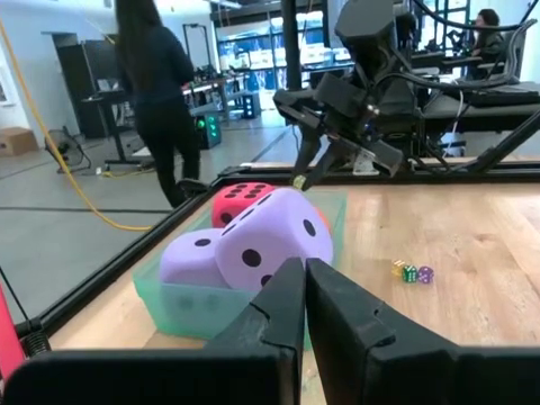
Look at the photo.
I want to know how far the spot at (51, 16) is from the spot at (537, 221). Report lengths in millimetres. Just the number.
6185
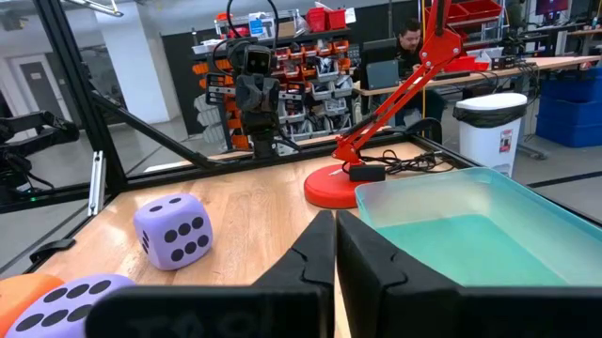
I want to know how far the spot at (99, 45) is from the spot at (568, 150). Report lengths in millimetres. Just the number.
6002
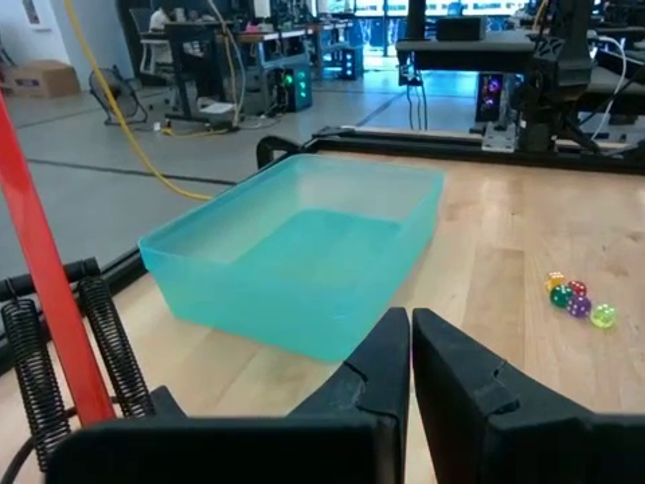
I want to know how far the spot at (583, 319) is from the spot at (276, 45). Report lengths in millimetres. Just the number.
4995
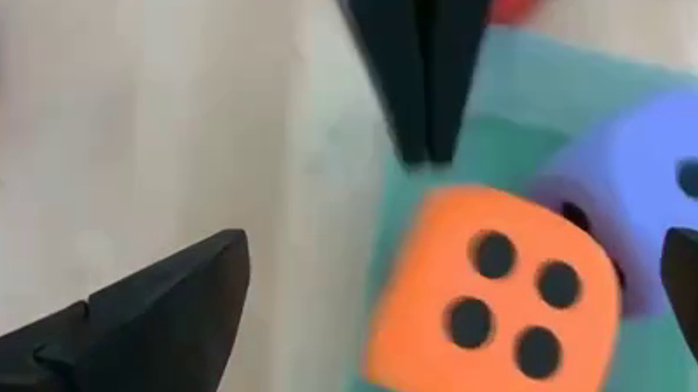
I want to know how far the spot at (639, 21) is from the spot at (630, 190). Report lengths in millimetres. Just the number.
178
